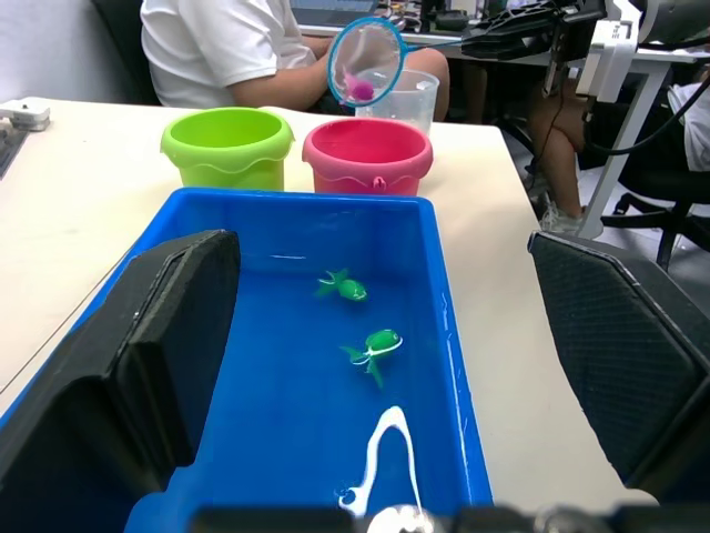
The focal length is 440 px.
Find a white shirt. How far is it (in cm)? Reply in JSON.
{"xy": [203, 44], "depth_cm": 79.9}
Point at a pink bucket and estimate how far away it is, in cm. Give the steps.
Position in the image: (353, 163)
Edges: (303, 154), (431, 158)
Span in the image = √((431 − 303)² + (158 − 154)²) = 128 px
Physical span ≈ 10.8 cm
Distance from the camera = focal length × physical span / span in the image = 440 × 10.8 / 128 = 37.1 cm
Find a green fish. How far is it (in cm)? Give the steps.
Position in the image: (385, 341)
Edges: (364, 364), (393, 331)
Span in the image = √((393 − 364)² + (364 − 331)²) = 44 px
Physical span ≈ 2.8 cm
Distance from the camera = focal length × physical span / span in the image = 440 × 2.8 / 44 = 28.0 cm
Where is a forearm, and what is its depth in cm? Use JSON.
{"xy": [294, 89], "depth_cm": 84.2}
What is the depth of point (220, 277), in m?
0.082
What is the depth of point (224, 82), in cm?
82.9
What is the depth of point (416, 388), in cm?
25.7
